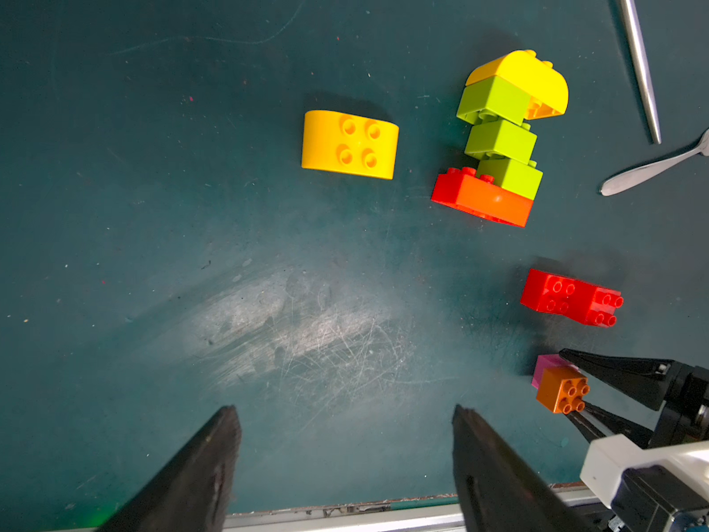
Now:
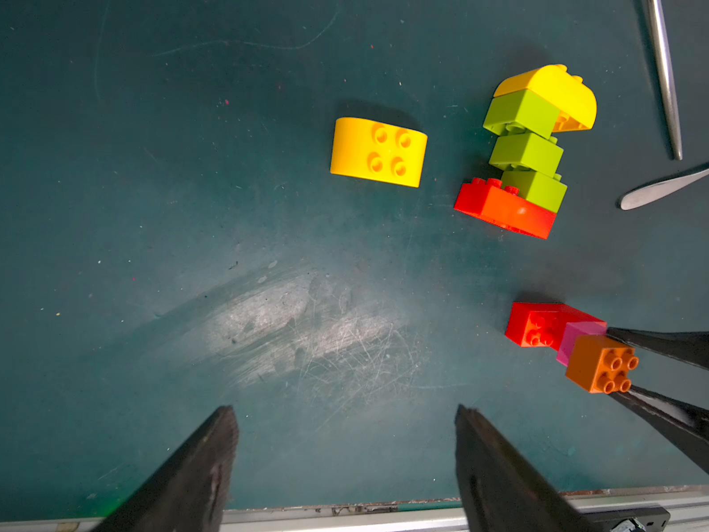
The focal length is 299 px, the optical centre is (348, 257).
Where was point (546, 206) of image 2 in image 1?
[522, 193]
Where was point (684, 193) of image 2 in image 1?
[665, 176]
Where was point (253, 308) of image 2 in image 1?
[229, 308]
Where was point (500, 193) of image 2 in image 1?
[475, 181]
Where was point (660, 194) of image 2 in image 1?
[640, 178]
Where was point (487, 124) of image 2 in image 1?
[460, 113]
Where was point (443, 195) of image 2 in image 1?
[419, 187]
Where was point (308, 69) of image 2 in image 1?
[274, 63]
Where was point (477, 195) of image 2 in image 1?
[451, 185]
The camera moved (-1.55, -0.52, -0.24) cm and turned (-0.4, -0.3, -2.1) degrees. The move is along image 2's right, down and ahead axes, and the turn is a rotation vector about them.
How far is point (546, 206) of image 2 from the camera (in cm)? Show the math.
In image 1: (522, 193)
Lens distortion: small
Corrected for the turn = (522, 193) rotated by (0.4, 0.3, 2.1) degrees = (527, 197)
Shift in x = 527 - 546 = -19 px
Pixels from centre = 527 - 348 = 179 px
Depth = (focal length * move right - pixels from centre * move ahead) / shift = (299 * (-1.55) - 179 * (-0.24)) / (-19) = (-463.45 - (-42.96)) / (-19) = -420.49 / (-19) = 22.1 cm
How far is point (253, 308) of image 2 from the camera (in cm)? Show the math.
In image 1: (229, 308)
Lens distortion: small
Corrected for the turn = (229, 308) rotated by (0.4, 0.3, 2.1) degrees = (229, 301)
Shift in x = 229 - 253 = -24 px
Pixels from centre = 229 - 348 = -119 px
Depth = (focal length * move right - pixels from centre * move ahead) / shift = (299 * (-1.55) - (-119) * (-0.24)) / (-24) = (-463.45 - 28.56) / (-24) = -492.01 / (-24) = 20.5 cm
